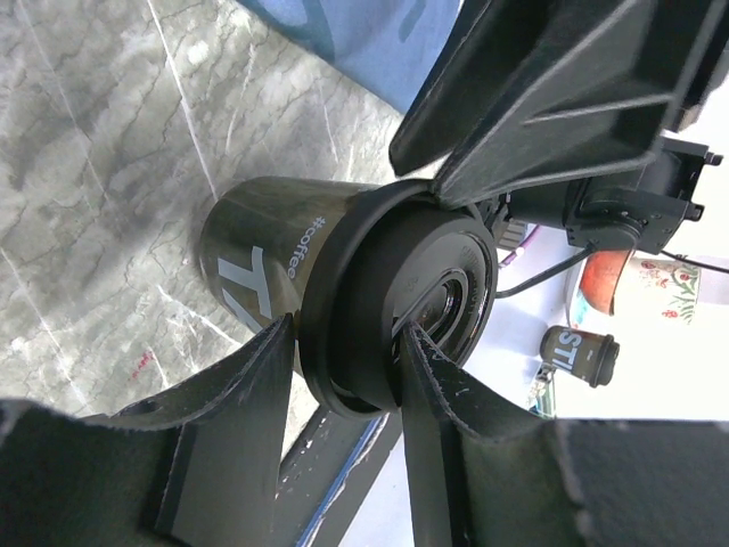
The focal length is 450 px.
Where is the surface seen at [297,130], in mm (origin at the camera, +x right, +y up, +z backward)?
(-32, 72, -219)

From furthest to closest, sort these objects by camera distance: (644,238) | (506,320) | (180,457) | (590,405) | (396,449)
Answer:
(590,405)
(506,320)
(396,449)
(644,238)
(180,457)

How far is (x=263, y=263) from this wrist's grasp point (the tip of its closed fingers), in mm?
36

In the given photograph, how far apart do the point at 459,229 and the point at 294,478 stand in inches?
9.00

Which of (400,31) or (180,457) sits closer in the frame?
(180,457)

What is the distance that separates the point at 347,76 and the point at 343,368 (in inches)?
6.31

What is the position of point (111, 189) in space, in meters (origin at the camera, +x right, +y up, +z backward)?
(-0.091, 0.031, -0.160)

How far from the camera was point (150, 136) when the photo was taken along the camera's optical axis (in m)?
0.166

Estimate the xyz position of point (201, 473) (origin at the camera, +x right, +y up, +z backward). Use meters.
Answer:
(-0.023, -0.028, -0.064)

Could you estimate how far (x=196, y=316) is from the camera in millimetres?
203

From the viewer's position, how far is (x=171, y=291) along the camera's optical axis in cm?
19.0

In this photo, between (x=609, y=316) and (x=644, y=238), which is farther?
(x=609, y=316)

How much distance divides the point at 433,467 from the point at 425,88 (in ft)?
0.408

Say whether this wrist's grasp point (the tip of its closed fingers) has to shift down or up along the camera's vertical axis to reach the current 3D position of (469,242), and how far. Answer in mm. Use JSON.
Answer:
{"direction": "up", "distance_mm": 29}

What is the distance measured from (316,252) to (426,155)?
60mm

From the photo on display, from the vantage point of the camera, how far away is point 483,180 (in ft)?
0.463

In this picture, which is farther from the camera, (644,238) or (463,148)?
(644,238)

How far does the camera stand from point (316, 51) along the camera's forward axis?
204mm

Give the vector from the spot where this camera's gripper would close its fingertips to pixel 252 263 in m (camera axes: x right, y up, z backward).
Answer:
(-0.033, 0.022, -0.008)

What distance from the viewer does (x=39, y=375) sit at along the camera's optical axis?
0.158m

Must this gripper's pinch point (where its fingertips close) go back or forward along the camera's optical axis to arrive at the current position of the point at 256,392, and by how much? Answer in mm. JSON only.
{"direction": "back", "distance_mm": 55}

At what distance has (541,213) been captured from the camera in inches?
16.03

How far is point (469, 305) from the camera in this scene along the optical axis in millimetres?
167

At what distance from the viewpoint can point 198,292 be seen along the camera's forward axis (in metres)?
0.201

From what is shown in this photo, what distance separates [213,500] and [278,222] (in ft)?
0.321

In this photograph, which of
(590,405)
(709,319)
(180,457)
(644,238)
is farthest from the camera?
(590,405)

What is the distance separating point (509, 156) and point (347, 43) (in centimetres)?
11.3
